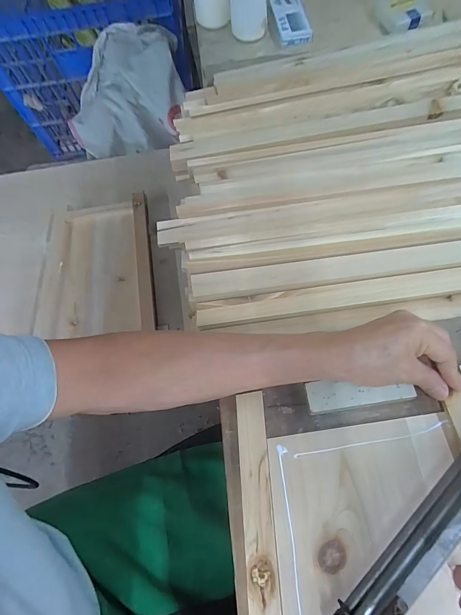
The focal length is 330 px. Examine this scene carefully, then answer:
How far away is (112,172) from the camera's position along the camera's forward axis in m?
0.946

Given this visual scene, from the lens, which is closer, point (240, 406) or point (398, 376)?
point (398, 376)

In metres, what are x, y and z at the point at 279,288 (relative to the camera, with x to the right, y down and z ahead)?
(0.058, -0.016, 0.366)

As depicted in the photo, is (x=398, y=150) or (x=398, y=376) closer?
(x=398, y=376)

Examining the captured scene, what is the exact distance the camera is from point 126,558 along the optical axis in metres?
0.338

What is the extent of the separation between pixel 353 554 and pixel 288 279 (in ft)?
0.890

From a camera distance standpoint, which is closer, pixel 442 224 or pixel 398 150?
pixel 442 224

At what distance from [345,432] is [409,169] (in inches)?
13.35

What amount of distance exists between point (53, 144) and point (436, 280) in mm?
1548

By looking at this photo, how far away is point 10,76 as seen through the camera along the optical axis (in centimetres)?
129.0

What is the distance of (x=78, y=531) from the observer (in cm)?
34.3

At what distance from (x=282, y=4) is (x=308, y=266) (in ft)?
1.806

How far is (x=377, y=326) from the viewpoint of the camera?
288 mm

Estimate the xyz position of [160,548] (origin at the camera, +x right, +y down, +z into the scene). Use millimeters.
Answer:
(-77, 276, 351)

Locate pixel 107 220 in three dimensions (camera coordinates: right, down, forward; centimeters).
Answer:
(-27.3, -18.7, 83.1)

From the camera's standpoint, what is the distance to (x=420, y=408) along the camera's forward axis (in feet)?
0.992

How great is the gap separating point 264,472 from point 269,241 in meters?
0.243

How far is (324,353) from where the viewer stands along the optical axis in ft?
0.941

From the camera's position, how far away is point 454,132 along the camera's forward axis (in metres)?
0.457

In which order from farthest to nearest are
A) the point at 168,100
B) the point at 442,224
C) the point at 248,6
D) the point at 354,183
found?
the point at 168,100
the point at 248,6
the point at 354,183
the point at 442,224

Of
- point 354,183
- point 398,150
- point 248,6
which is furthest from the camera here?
point 248,6

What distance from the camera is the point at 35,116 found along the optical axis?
4.604 feet

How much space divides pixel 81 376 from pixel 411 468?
30.3cm
